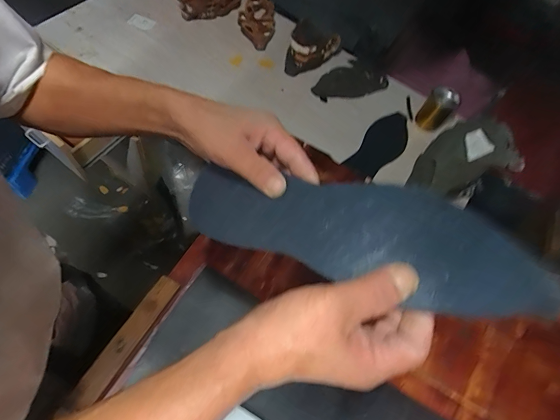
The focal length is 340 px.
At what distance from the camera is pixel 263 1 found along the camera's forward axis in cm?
111.4

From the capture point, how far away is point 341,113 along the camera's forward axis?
3.040 ft

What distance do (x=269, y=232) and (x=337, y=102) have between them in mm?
705

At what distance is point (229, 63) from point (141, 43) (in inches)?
10.46

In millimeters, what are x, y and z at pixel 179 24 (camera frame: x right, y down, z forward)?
(-305, -559, 1017)

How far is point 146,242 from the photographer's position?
4.709 ft

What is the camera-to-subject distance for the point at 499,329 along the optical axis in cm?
54.3

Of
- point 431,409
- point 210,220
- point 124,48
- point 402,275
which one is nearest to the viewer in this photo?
point 402,275

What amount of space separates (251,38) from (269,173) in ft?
2.73

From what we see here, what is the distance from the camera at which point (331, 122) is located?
93.5 cm

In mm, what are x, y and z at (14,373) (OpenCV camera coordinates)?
(-266, 164, 325)

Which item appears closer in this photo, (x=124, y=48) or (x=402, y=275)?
(x=402, y=275)

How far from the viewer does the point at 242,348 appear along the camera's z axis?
230 mm

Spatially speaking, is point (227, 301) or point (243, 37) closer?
point (227, 301)

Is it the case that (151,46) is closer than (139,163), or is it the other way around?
(151,46)

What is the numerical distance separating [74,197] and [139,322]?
1.21 meters

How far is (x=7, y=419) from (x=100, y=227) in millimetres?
1225

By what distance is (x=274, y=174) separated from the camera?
1.053 ft

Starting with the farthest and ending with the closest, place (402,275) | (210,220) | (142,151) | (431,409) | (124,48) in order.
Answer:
(142,151), (124,48), (431,409), (210,220), (402,275)

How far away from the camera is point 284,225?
12.49 inches

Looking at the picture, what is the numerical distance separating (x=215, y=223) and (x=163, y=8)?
3.256 feet

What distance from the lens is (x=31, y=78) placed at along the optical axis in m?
0.34

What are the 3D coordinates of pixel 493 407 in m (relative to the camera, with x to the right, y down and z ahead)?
(0.294, 0.273, 0.502)
